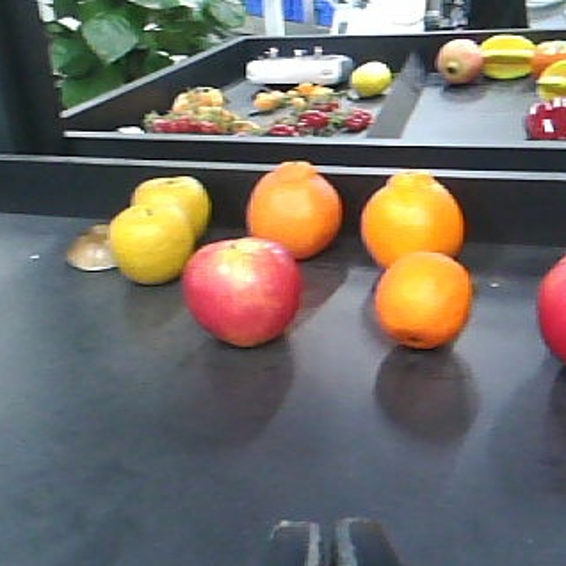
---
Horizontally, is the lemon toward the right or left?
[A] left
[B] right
[A] left
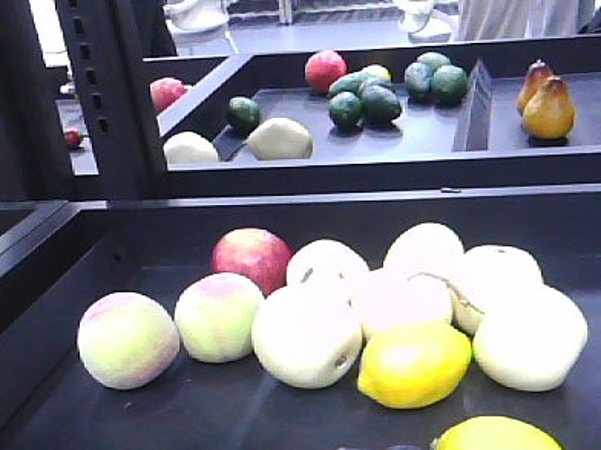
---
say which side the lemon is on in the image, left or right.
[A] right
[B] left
[A] right
